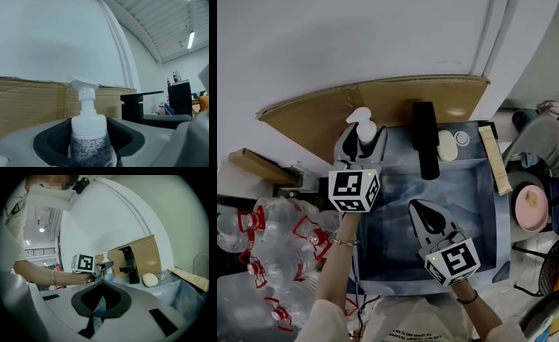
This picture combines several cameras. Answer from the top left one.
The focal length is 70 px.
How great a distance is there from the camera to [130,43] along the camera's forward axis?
1170 mm

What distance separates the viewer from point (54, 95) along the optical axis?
0.108m

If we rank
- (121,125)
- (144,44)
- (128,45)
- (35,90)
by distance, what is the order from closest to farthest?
(121,125) < (35,90) < (128,45) < (144,44)

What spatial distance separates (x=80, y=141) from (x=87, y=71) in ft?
0.630

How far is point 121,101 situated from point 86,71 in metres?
0.157

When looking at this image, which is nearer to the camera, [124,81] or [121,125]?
[121,125]

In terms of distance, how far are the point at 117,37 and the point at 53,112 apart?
1.738ft

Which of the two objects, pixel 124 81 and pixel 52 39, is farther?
pixel 124 81

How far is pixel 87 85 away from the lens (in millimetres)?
87

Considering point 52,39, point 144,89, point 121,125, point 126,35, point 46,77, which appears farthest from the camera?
point 126,35

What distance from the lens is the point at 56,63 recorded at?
0.499 feet

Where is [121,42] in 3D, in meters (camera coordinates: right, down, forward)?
(0.114, -0.268, 0.400)

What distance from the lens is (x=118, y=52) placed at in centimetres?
37.4

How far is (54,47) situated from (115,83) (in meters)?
0.260

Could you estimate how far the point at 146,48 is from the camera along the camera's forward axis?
2.181 meters

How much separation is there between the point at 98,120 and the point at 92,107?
19mm

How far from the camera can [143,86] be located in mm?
1040

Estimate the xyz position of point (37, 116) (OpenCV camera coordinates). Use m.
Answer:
(-0.124, 0.064, 0.076)

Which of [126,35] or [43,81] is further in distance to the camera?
[126,35]

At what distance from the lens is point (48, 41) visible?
0.481 ft

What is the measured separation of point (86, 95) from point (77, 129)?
4.3 cm

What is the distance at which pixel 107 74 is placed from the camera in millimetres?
267

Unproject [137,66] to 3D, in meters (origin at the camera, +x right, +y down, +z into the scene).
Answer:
(0.558, -0.278, 1.062)
